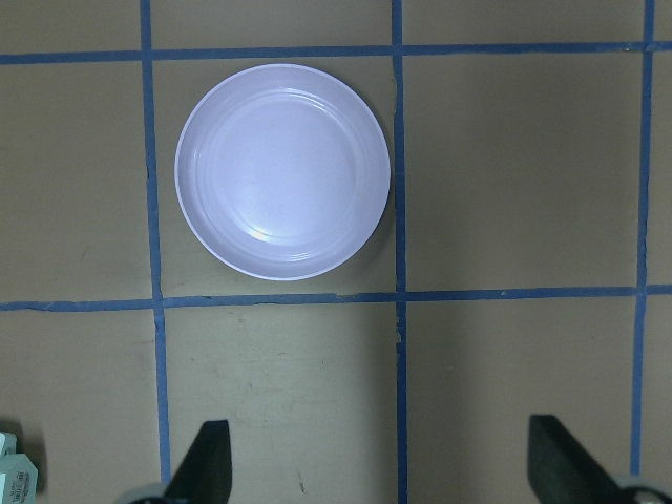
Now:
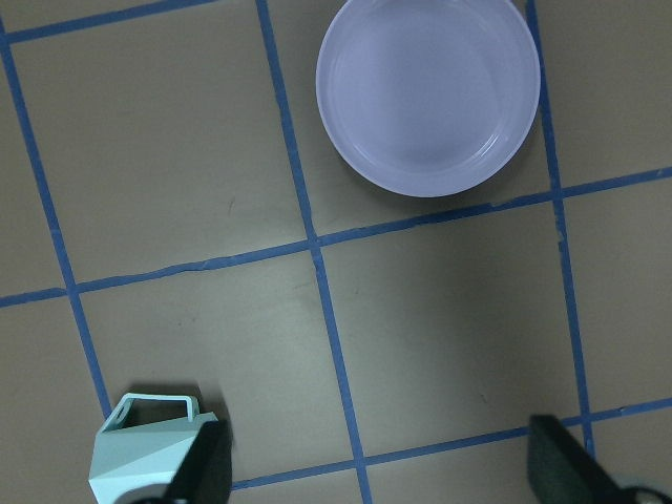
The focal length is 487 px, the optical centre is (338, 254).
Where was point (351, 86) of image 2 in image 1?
[215, 162]
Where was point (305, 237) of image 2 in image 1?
[150, 296]
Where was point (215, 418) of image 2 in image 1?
[28, 461]
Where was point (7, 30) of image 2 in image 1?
out of view
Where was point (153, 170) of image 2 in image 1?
[16, 207]
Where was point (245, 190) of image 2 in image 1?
[100, 241]
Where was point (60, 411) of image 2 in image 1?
out of view
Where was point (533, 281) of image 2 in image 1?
[368, 378]
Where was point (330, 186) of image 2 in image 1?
[183, 251]
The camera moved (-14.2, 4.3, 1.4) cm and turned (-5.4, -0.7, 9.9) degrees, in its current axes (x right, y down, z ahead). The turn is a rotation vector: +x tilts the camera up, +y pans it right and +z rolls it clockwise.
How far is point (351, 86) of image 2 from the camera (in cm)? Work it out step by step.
Same point in image 1: (215, 162)
Lens distortion: small
With the camera's turn undone = (215, 162) rotated by (5.4, 0.7, -9.9) degrees = (201, 137)
Shift in x = 201 - 351 = -150 px
Pixels from centre = 201 - 338 = -137 px
Depth = (focal length × move right - pixels from centre × move ahead) / shift = (487 × (-14.2) - (-137) × 1.4) / (-150) = (-6915.4 - (-191.8)) / (-150) = -6723.6 / (-150) = 44.8 cm
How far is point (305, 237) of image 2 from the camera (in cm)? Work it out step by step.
Same point in image 1: (150, 296)
Lens distortion: small
With the camera's turn undone = (150, 296) rotated by (5.4, 0.7, -9.9) degrees = (164, 281)
Shift in x = 164 - 305 = -141 px
Pixels from centre = 164 - 338 = -174 px
Depth = (focal length × move right - pixels from centre × move ahead) / shift = (487 × (-14.2) - (-174) × 1.4) / (-141) = (-6915.4 - (-243.6)) / (-141) = -6671.8 / (-141) = 47.3 cm
